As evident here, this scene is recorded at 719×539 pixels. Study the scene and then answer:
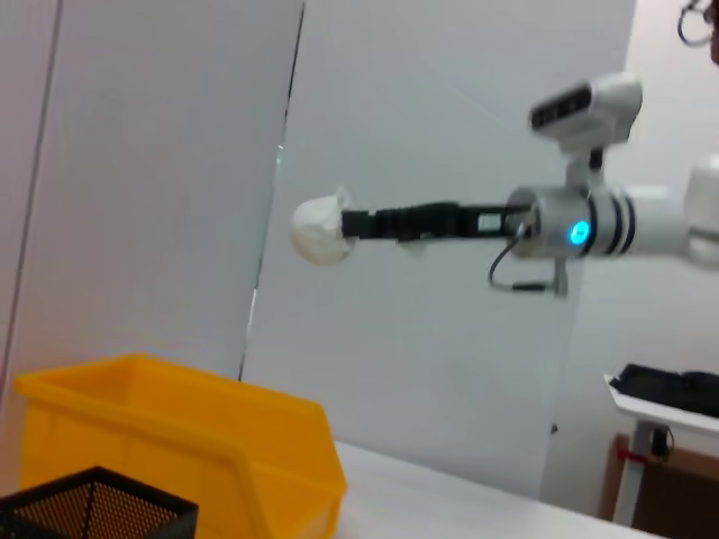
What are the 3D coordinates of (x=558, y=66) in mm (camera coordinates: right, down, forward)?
(245, -244, 817)

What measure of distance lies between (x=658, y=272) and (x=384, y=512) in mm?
2183

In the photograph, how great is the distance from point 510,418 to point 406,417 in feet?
0.422

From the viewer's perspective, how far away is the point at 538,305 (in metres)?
0.826

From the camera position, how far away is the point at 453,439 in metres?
0.854

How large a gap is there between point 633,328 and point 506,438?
1.948 m

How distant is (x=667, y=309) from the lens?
255.0cm

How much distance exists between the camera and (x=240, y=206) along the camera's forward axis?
0.841 metres

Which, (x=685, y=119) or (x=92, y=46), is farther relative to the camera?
(x=685, y=119)

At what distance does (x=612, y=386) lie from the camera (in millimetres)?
2192

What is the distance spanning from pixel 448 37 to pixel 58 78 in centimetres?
49.0

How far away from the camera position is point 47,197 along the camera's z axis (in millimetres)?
542

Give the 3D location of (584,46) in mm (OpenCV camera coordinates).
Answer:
(272, -265, 809)

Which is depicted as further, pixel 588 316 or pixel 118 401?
pixel 588 316

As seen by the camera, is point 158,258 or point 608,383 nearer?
point 158,258

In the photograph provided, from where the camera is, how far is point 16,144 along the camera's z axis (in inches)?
19.92

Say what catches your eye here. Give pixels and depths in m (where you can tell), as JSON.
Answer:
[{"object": "yellow trash can", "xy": [170, 450], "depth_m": 0.454}, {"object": "pen holder", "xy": [96, 518], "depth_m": 0.383}, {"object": "white paper ball", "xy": [320, 230]}]

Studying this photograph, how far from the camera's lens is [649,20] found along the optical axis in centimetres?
255.9
